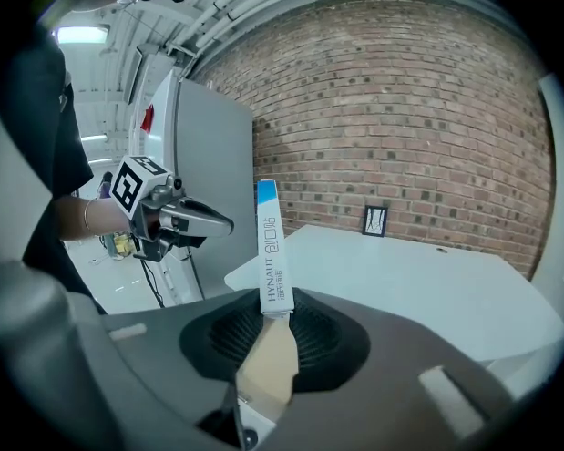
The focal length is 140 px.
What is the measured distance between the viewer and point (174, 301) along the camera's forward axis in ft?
3.05

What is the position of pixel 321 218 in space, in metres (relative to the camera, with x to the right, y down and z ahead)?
(0.230, -0.043, 0.794)

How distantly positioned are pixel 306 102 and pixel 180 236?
2.990 ft

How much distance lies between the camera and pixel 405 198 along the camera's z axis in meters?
0.54

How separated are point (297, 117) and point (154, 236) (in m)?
0.89

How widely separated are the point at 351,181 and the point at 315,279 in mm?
542

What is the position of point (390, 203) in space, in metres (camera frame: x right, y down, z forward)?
(0.539, -0.106, 0.581)

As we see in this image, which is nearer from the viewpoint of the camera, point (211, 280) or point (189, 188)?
point (189, 188)

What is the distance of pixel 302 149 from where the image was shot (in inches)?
29.07

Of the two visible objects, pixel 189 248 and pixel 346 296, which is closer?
pixel 346 296

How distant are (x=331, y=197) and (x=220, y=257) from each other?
0.71 meters

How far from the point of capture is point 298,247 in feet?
1.84

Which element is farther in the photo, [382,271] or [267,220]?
[382,271]

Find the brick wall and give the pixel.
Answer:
[398, 114]

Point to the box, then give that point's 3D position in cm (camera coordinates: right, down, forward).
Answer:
(271,260), at (-0.8, 2.8, 11.1)

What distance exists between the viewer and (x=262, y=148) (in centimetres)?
86.9

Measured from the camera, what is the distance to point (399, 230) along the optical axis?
1.915ft

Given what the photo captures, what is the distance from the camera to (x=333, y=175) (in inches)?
27.42

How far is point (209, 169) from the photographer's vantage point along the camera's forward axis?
1.970ft
